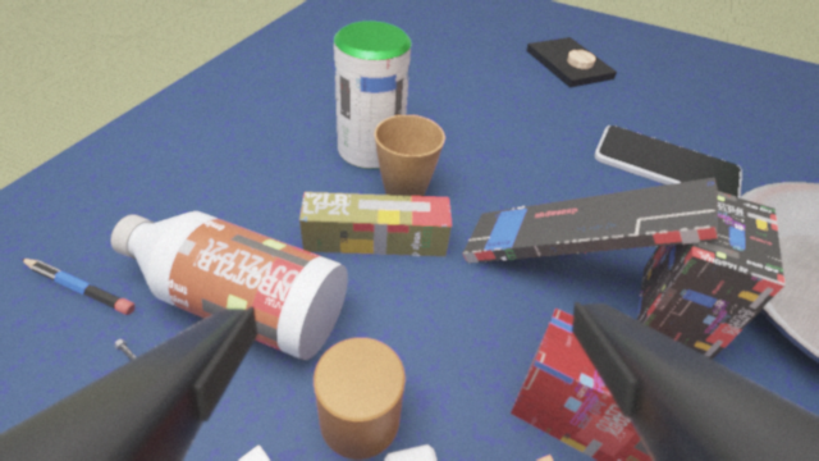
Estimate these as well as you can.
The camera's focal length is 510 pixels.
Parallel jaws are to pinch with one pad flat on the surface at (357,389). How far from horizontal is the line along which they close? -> 90°
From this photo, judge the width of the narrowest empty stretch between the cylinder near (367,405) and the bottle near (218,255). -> 23 millimeters
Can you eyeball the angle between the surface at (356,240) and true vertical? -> 0°
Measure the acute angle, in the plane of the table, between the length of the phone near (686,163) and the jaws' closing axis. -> 28°
